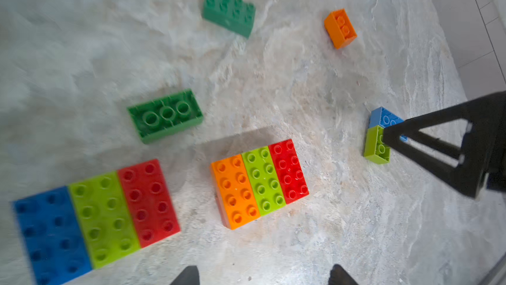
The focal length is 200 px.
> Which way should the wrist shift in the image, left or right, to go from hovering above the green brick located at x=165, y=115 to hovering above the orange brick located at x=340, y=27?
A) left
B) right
B) right
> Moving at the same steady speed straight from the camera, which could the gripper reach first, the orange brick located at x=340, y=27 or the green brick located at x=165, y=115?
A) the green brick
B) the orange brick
A) the green brick
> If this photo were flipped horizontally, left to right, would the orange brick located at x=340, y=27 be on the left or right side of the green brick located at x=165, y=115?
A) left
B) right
A) left
